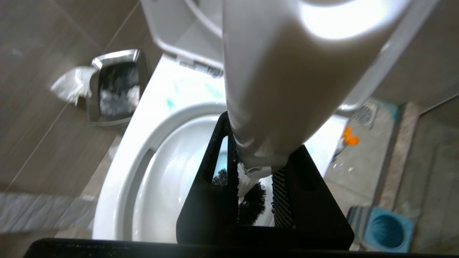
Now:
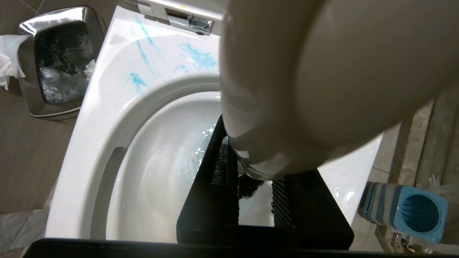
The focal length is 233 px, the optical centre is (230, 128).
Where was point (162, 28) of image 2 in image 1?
[190, 72]
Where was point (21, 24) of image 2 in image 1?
[93, 59]
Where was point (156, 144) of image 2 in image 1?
[177, 150]
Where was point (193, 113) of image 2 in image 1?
[205, 130]
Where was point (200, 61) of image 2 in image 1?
[213, 94]
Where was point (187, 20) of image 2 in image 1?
[207, 67]
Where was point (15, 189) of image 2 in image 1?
[62, 181]
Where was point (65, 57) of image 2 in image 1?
[116, 83]
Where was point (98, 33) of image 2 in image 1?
[144, 69]
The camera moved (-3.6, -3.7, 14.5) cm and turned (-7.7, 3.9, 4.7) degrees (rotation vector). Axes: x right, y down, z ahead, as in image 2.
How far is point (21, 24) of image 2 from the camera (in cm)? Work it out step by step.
Same point in image 1: (93, 59)
Lens distortion: small
With the camera's turn undone = (93, 59) rotated by (7.7, -3.9, -4.7) degrees = (56, 33)
Disparity in x = 56 - 21 = 35 px
Pixels from centre = 56 - 230 = -174 px
Depth = (focal length · move right - pixels from centre · move ahead) / disparity = (233 · (-3.6) - (-174) · 14.5) / 35 = (-838.8 - (-2523)) / 35 = 1684.2 / 35 = 48.1 cm
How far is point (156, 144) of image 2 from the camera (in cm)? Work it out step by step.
Same point in image 1: (177, 150)
Lens distortion: small
With the camera's turn undone = (177, 150) rotated by (7.7, -3.9, -4.7) degrees = (161, 124)
Disparity in y = 124 - 144 = -20 px
Pixels from centre = 124 - 128 = -4 px
Depth = (focal length · move down - pixels from centre · move ahead) / disparity = (233 · (-3.7) - (-4) · 14.5) / (-20) = (-862.1 - (-58)) / (-20) = -804.1 / (-20) = 40.2 cm
